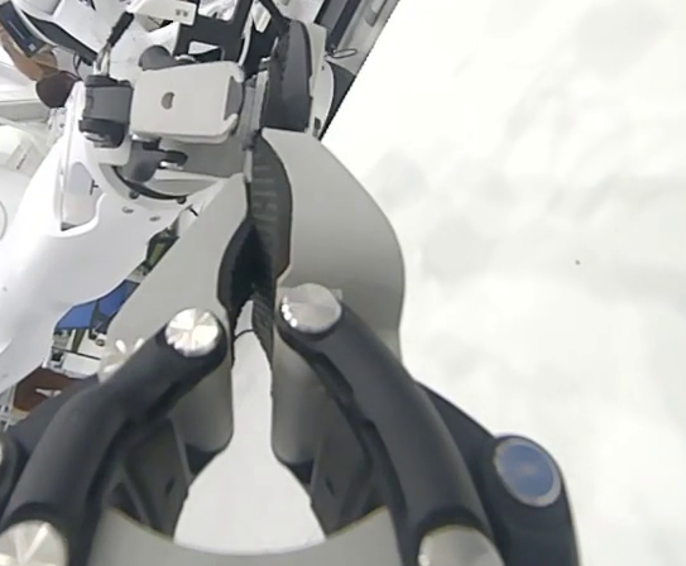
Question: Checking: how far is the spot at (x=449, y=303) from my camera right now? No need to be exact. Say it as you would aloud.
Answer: thirty-four centimetres

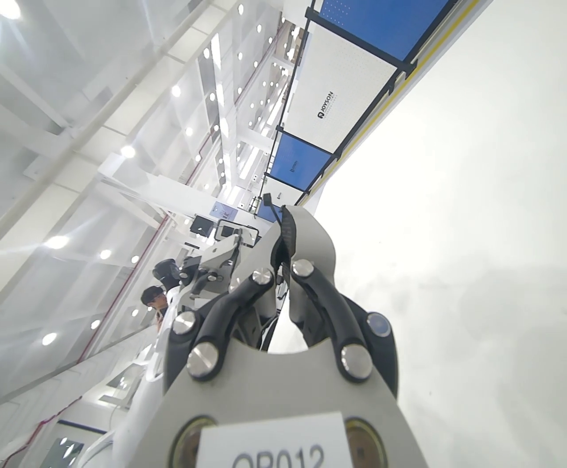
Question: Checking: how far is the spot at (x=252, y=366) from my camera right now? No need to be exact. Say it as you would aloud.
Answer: seven centimetres

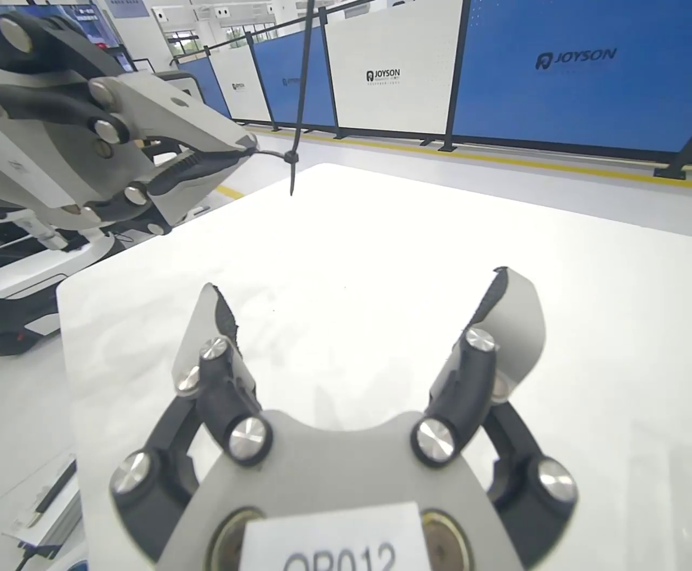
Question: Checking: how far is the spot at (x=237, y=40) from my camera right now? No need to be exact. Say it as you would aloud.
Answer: three hundred eight centimetres

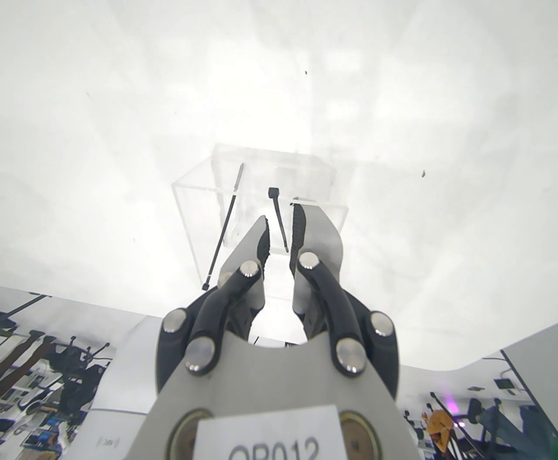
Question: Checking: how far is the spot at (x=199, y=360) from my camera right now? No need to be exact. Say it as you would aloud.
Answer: six centimetres

